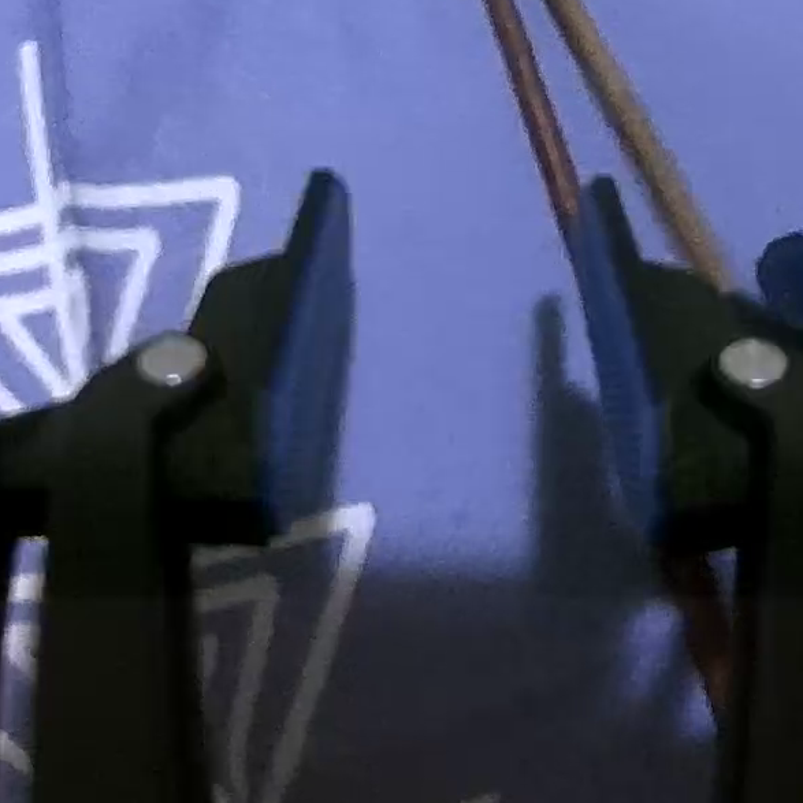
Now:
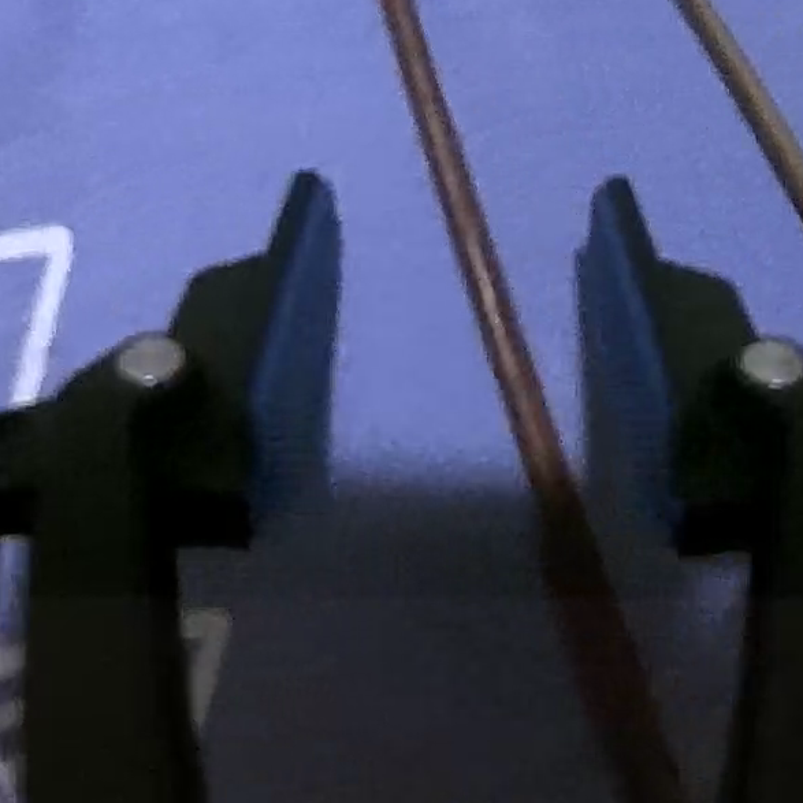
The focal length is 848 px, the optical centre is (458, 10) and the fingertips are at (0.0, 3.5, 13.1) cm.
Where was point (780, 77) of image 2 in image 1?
out of view
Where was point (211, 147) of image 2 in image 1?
[346, 127]
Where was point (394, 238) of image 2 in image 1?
[503, 221]
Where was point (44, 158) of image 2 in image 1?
[203, 126]
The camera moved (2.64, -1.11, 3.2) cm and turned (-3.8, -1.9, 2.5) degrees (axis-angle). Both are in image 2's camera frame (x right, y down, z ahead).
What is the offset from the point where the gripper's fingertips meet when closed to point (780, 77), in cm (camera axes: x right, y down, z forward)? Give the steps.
Same point in image 1: out of view, so can't triangulate
Estimated depth ~ 17.4 cm
Right of the camera ~ 7.0 cm
Down from the camera ~ 1.5 cm
Offset = (right, down, depth) - fingertips = (7.0, 1.5, 17.4) - (0.0, 3.5, 13.1) = (7.0, -2.0, 4.3) cm
If I closed now, would that point be between the fingertips? no
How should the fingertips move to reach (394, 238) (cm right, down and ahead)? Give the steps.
Same point in image 1: (503, 221)
Lens distortion: small
With the camera's turn undone = (503, 221) rotated by (3.8, 1.9, -2.5) degrees = (538, 160)
Parallax in x = 538 - 394 = 144 px
Pixels from centre = 538 - 458 = 80 px
Depth = (focal length * move right - pixels from centre * move ahead) / parallax = (848 * 2.64 - 80 * 3.2) / 144 = (2238.72 - 256) / 144 = 1982.72 / 144 = 13.8 cm
Right of the camera = (x - centre x) * depth / focal length = (394 - 458) * 13.8 / 848 = -1.0 cm
Down from the camera = (y - centre y) * depth / focal length = (238 - 10) * 13.8 / 848 = 3.7 cm
Offset = (right, down, depth) - fingertips = (-1.0, 3.7, 13.8) - (0.0, 3.5, 13.1) = (-1.0, 0.2, 0.7) cm
If I closed now, would that point be between the fingertips? maybe
